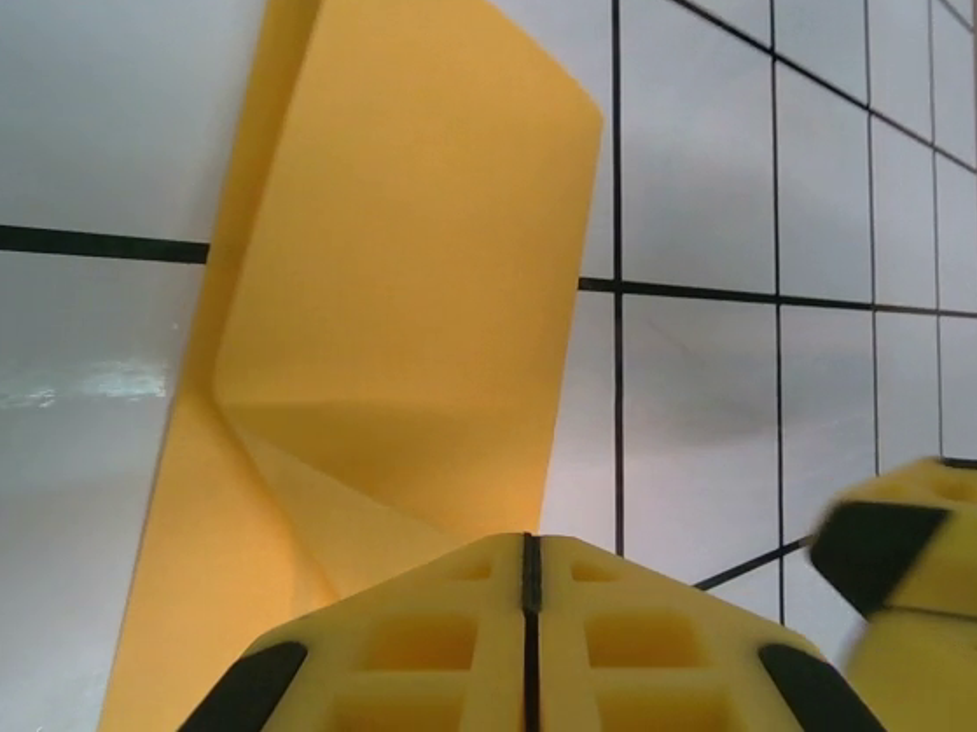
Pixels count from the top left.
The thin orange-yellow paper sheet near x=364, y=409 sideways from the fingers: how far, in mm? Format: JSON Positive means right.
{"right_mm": -36}
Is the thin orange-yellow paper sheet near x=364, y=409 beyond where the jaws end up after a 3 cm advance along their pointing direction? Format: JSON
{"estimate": true}
